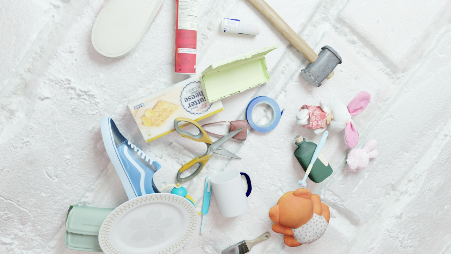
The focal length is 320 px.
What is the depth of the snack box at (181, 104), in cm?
78.5
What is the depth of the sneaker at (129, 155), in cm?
78.1
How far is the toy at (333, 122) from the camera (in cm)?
83.9
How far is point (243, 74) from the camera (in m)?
0.72
